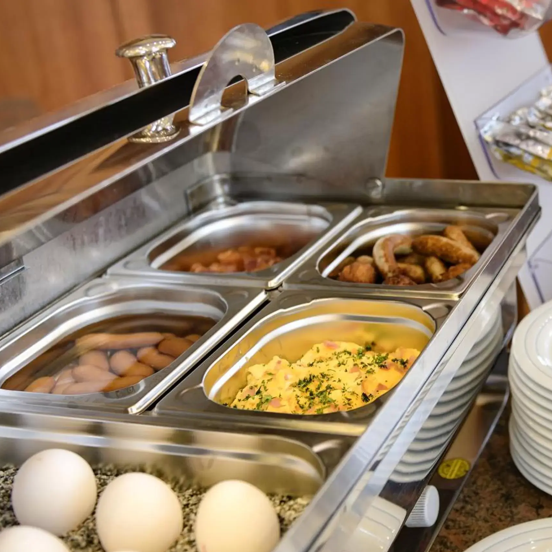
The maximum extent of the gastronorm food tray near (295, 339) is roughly 21.0cm.
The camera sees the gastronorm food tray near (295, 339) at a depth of 92.0cm.
